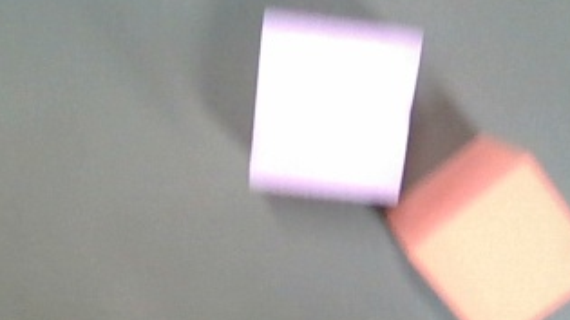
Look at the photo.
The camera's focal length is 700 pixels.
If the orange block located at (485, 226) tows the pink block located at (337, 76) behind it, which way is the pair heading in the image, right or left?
right
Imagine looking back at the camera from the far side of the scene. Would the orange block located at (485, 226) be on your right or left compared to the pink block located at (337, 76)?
left
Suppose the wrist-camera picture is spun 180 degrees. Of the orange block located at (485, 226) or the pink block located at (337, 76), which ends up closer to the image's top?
the orange block
